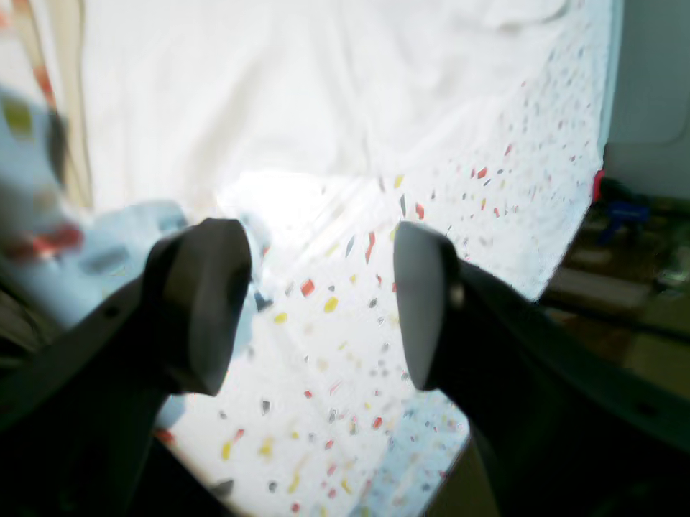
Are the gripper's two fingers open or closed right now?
Open

camera to the point at (243, 90) distance pls
Depth: 15.8 centimetres.

Tell me which of the point at (227, 113) and the point at (263, 224) sits nearer to the lens.
the point at (227, 113)

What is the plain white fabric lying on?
A white surface with colourful speckles

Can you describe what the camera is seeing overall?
Two dark gripper fingers reach in from the lower corners over a pale surface covered in small red, yellow and grey flecks. Plain white fabric lies across the top, and blurry patterned and striped material shows on the left. The area to the right is dark and out of focus.

So is the point at (277, 168) further from the camera than 40 centimetres, would you say? Yes or no?
No

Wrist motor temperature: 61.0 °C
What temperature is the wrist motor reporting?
61.0 °C

Please report the distance between the lens and the point at (280, 94).
Looks like 17.3 centimetres.

